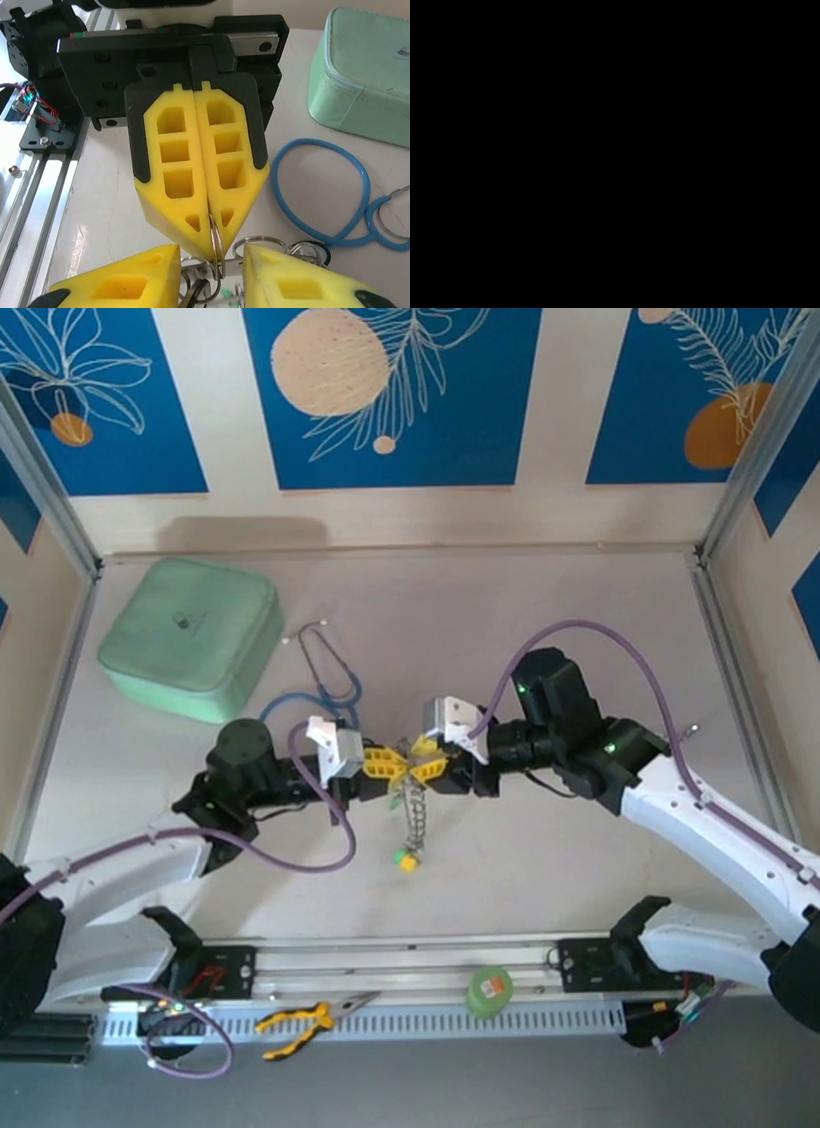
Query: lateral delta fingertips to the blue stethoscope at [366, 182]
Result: 8.3 inches right
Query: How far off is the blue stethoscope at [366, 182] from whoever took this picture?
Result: 15.7 inches
